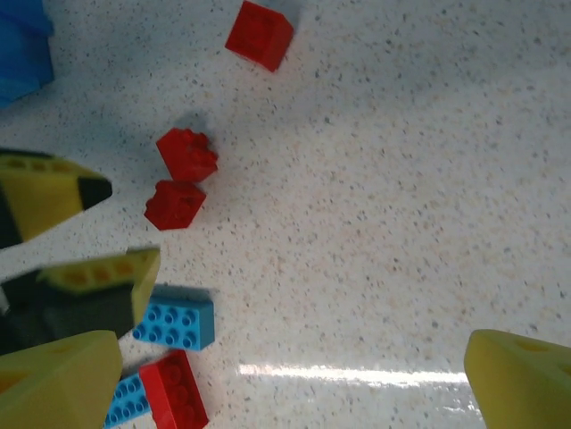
**Pulling the blue brick near (x=177, y=323) toward the side edge of the photo it's farthest from: right or left?**
right

**Treating the image as a 2D array with row 0 at the bottom, is the blue brick near (x=177, y=323) in a higher-numbered row than the red lego near (x=260, y=36)?**
no

